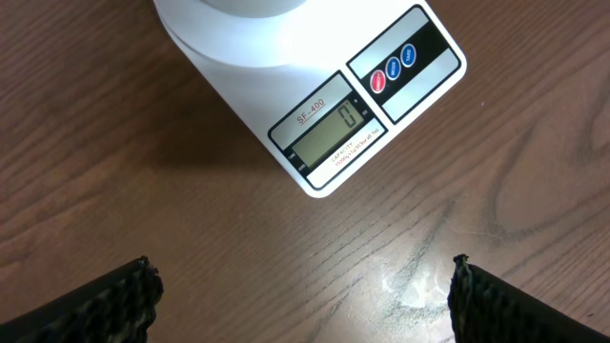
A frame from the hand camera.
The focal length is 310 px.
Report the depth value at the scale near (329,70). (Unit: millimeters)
213 mm
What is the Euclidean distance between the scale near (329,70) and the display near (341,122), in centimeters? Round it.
4 cm
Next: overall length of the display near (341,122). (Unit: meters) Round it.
0.05 m
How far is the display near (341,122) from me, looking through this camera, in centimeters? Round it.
22 cm
